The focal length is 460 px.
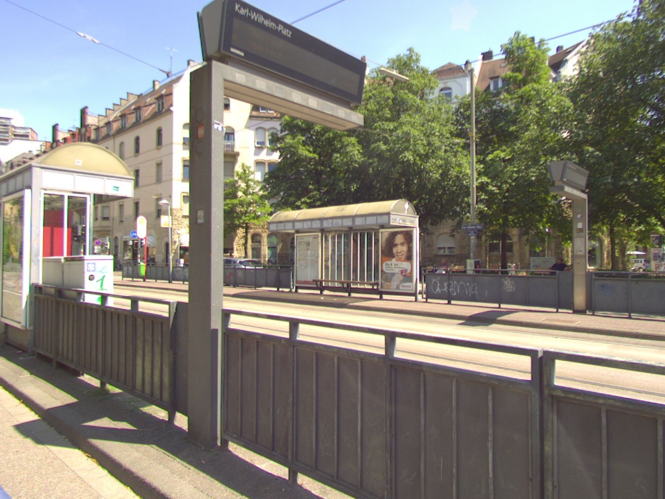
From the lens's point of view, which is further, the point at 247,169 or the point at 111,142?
the point at 111,142

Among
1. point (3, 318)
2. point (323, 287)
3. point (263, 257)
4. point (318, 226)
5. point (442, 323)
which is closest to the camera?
point (3, 318)

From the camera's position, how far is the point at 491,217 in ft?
90.9

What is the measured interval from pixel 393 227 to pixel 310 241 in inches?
139

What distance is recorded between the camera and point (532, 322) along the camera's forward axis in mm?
9341

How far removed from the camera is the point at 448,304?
12.7m

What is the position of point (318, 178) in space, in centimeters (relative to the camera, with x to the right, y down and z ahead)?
(-92, -447, 2958)

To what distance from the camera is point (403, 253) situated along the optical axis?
13.6 m

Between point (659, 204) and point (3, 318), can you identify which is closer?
point (3, 318)

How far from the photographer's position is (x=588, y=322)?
914cm

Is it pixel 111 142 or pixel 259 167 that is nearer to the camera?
pixel 259 167

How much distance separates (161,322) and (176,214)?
35.7 meters

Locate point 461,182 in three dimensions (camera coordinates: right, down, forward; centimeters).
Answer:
(660, -331, 2337)

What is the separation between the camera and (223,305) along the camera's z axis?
14482 millimetres

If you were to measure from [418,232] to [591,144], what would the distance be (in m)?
10.6

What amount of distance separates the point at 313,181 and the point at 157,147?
76.9 feet

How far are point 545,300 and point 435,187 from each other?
1566cm

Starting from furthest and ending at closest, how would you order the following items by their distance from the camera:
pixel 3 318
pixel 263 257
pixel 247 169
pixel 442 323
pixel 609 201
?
pixel 263 257
pixel 247 169
pixel 609 201
pixel 442 323
pixel 3 318

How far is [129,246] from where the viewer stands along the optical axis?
5289 centimetres

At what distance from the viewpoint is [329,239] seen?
15743 millimetres

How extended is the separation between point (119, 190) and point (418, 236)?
28.0 ft

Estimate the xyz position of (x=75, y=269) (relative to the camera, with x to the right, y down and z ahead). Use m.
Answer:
(-2.95, 0.23, 5.30)

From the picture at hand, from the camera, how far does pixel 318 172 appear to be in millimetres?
31071
